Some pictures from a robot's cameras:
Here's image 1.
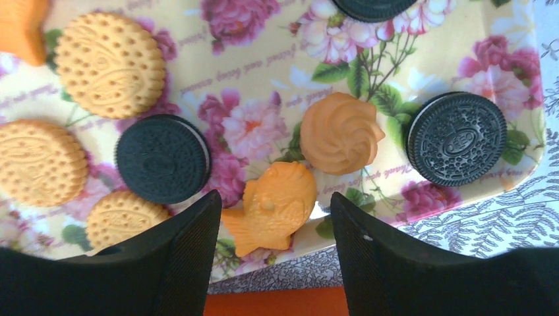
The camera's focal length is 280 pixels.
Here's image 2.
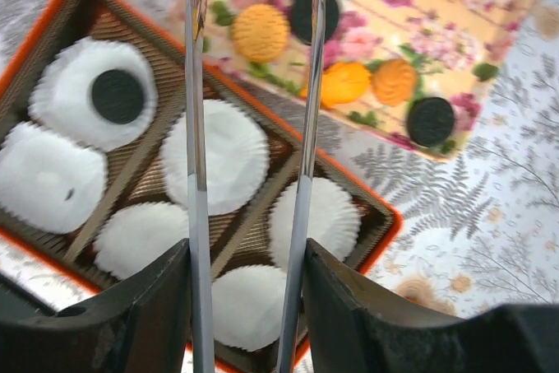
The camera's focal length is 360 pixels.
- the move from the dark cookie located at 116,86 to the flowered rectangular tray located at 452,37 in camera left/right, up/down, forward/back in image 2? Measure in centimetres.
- right: 30.5 cm / up: 5.8 cm / forward: 3.2 cm
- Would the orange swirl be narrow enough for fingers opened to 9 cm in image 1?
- yes
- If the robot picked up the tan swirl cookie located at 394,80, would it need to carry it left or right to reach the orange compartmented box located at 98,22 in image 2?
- left
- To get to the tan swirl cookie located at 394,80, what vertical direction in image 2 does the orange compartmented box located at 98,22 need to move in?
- down
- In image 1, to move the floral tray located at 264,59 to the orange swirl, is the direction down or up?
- down
